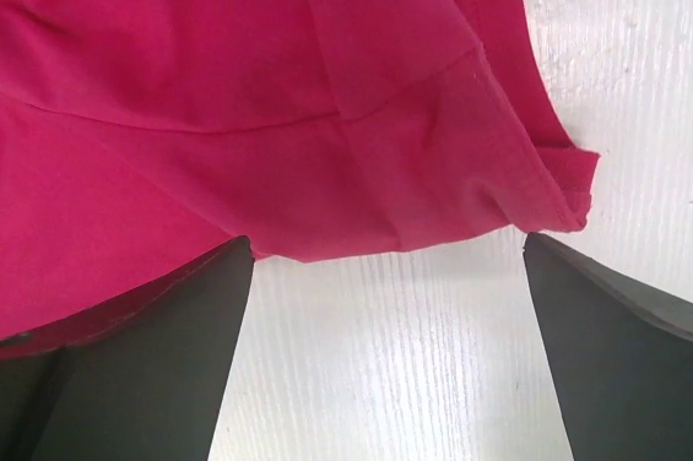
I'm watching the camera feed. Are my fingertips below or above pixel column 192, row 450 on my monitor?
above

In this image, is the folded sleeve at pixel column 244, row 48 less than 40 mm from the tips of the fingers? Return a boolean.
false

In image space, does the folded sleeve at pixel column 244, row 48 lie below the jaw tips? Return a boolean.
false

